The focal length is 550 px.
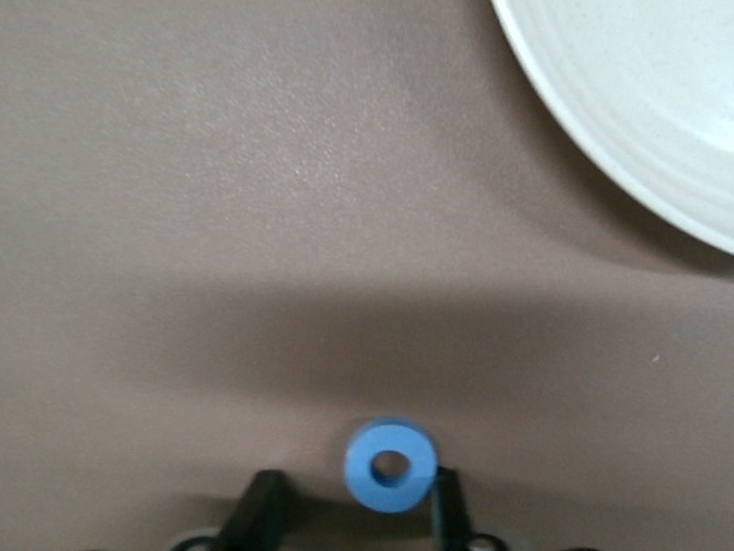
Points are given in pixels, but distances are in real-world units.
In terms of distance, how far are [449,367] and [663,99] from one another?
0.296 feet

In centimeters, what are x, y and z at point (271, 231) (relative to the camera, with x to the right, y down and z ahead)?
(-2.6, -1.2, 15.0)

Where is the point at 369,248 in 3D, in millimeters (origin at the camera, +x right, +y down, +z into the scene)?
(1, -7, 150)

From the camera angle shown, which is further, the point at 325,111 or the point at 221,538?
the point at 325,111

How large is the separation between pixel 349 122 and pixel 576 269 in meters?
0.074

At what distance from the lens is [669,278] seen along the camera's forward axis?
14.9 centimetres

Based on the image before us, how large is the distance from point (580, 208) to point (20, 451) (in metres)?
0.169

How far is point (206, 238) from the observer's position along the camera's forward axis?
15.0 cm

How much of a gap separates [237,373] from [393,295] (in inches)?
1.90

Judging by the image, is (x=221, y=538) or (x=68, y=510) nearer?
(x=221, y=538)

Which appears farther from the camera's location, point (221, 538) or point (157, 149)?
point (157, 149)

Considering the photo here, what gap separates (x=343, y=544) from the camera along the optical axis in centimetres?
15.6

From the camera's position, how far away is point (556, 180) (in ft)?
0.486

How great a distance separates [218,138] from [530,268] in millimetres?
91

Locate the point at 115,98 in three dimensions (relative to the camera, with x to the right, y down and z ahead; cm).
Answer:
(-6.6, -4.7, 14.8)

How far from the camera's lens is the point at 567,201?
148mm

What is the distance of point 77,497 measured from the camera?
15.6cm

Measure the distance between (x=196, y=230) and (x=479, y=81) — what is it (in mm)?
86

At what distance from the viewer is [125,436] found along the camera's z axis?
0.506 feet

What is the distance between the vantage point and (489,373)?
0.498 feet

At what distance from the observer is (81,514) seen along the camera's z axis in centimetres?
15.6
